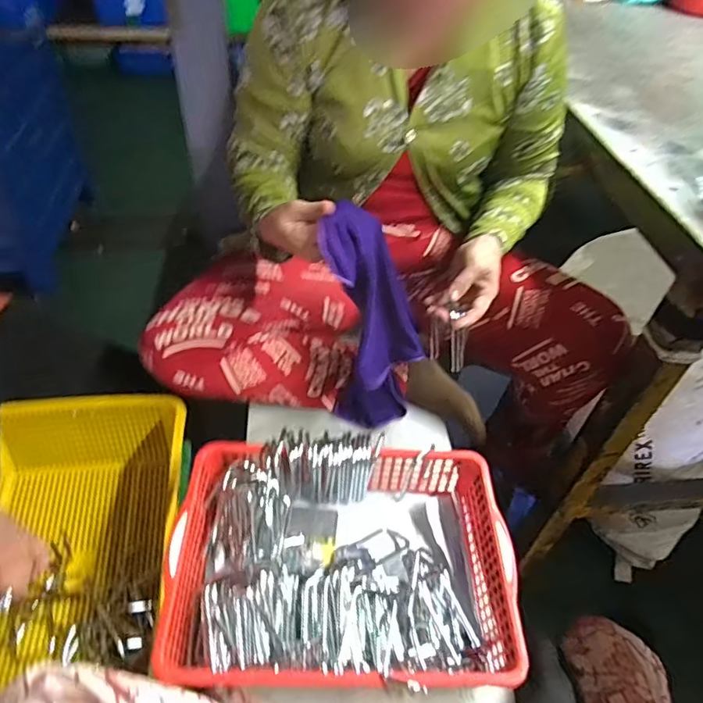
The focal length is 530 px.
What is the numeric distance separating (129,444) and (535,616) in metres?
0.933

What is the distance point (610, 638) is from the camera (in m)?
0.632

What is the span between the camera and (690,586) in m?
1.216

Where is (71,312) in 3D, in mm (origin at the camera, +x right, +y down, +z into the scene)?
(-848, -119, 1615)

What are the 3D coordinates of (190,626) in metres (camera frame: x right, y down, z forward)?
(-0.171, 0.293, 0.567)

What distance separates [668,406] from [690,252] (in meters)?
0.480

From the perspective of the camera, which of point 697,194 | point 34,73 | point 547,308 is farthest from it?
point 34,73

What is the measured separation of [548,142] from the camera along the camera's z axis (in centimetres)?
78.5

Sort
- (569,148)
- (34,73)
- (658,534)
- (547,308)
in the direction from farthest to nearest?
(34,73), (658,534), (569,148), (547,308)

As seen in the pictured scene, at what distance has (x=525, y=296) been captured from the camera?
0.781 meters

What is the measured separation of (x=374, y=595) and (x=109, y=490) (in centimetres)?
45.3

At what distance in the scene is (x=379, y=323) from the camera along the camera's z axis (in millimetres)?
667

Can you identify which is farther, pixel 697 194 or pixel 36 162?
pixel 36 162

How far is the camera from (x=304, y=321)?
31.55 inches

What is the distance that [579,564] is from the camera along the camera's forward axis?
46.78 inches

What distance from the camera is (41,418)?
31.00 inches

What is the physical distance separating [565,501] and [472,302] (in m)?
0.443

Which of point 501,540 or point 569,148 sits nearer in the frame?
point 501,540

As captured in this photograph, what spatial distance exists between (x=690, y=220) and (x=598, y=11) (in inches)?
38.59

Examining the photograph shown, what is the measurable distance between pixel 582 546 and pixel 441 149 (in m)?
0.948

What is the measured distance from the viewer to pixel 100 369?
1.649 metres

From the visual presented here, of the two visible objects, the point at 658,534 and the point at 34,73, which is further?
the point at 34,73

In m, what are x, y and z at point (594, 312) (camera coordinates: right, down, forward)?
(0.327, -0.052, 0.716)
